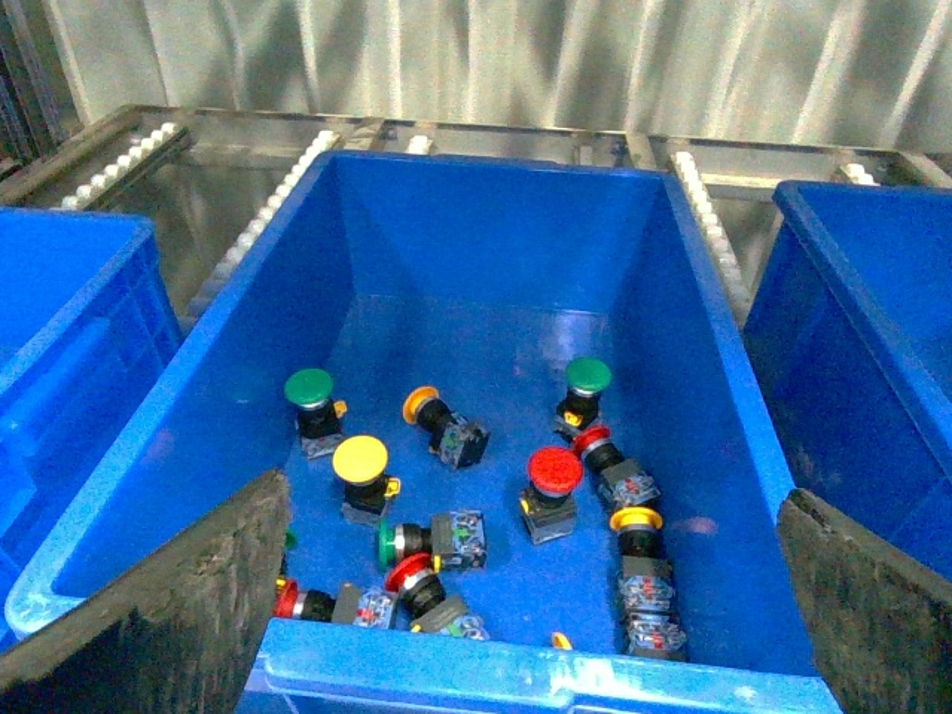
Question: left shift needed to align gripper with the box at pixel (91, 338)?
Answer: yep

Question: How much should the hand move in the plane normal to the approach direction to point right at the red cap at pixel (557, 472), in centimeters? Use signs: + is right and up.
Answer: (5.1, -21.0)

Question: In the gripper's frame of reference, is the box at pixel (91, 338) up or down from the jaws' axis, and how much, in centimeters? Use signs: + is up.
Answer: -11.3

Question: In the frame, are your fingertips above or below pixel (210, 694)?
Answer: above

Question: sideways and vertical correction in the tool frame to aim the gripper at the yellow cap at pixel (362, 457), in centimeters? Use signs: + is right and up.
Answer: (-9.0, -20.5)

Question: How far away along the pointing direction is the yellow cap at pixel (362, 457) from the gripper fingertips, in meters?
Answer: 0.265

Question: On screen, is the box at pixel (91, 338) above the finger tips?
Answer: yep

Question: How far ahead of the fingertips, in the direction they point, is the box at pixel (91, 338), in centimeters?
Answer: 27.8

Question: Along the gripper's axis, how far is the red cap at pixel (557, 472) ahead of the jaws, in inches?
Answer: 10.1

